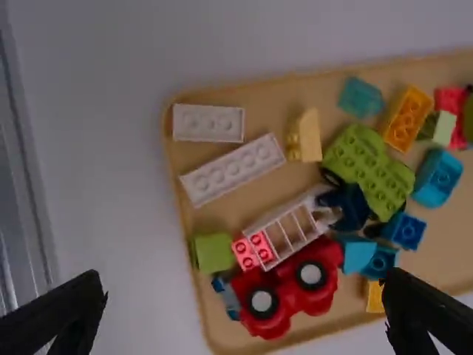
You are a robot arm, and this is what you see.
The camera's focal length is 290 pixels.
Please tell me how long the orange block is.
Maybe 0.067 metres.
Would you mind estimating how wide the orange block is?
Just about 0.038 metres.
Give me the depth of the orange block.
Depth: 0.295 metres.
